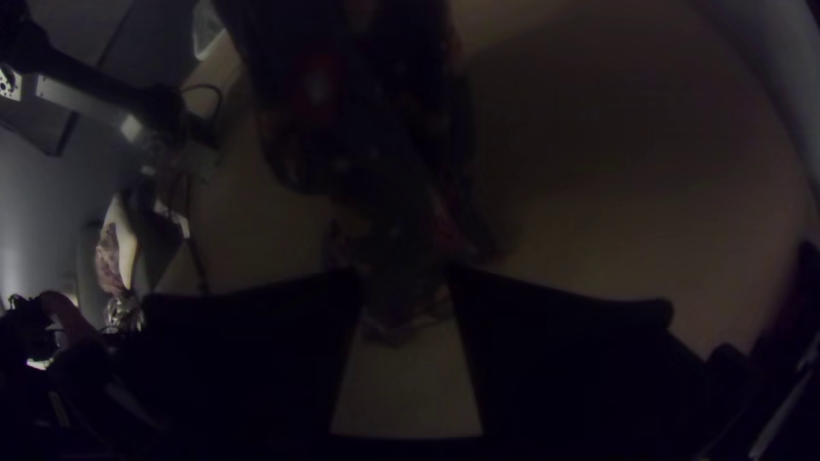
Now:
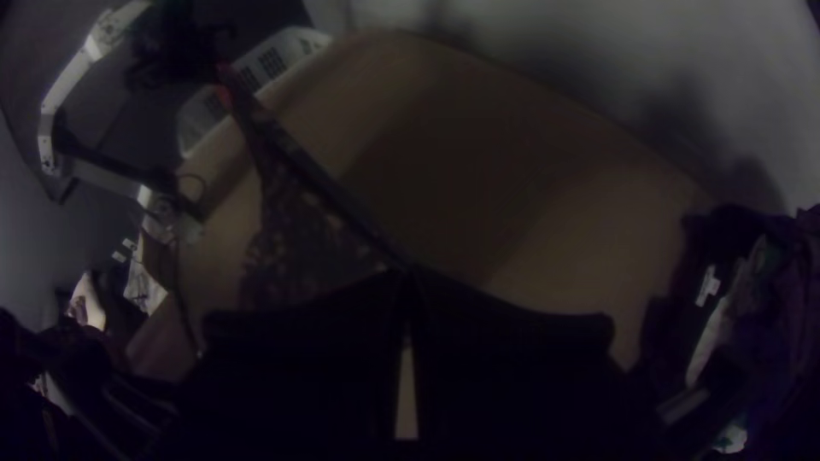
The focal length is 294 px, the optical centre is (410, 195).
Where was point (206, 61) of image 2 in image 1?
out of view
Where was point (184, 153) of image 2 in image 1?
[199, 54]
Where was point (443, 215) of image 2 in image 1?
[599, 172]
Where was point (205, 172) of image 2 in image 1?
[220, 80]
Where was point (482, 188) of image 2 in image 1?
[647, 138]
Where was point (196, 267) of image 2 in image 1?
[212, 212]
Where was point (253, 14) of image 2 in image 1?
out of view
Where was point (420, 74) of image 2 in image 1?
out of view
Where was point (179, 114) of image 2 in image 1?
[194, 11]
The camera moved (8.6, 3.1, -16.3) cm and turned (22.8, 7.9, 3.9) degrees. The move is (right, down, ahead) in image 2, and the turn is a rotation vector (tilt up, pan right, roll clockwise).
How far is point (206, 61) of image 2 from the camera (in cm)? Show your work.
Match in image 1: out of view, so can't triangulate
Depth by eye ≈ 23.2 cm
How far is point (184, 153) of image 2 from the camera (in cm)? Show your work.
Match in image 1: (199, 54)
Lens distortion: too large to triangulate
Depth by eye ≈ 62.0 cm
